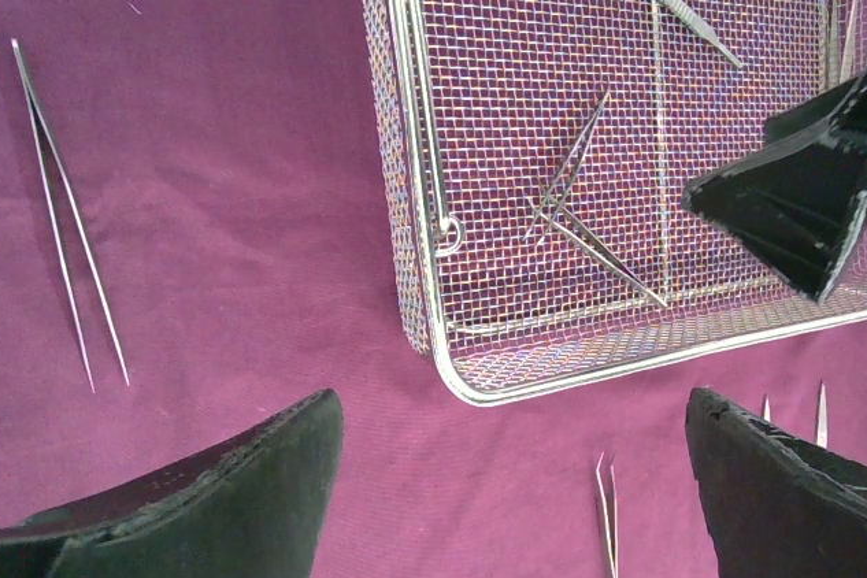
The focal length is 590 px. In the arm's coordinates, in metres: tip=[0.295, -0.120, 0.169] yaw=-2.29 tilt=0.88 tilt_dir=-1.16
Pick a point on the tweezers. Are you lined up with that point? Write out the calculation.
Tweezers: pixel (43, 136)
Going straight down, the gripper lands at: (368, 337)
Error right in the image ≈ -0.122 m
Error up in the image ≈ 0.085 m
Image right, in the arm's axes = (cos(yaw), sin(yaw)) = (cos(-2.29), sin(-2.29)) = (-0.659, -0.752)
Image up, in the arm's axes = (-sin(yaw), cos(yaw)) = (0.752, -0.659)
Move = error right × image right + error up × image up = -0.122 × (-0.659, -0.752) + 0.085 × (0.752, -0.659) = (0.144, 0.036) m
Target = tip + move = (0.295, -0.120) + (0.144, 0.036) = (0.439, -0.084) m
Distance to move = √(0.144² + 0.036²) = 0.148 m
Lined up (within 0.02 m)? 0.148 ≥ 0.02, so no
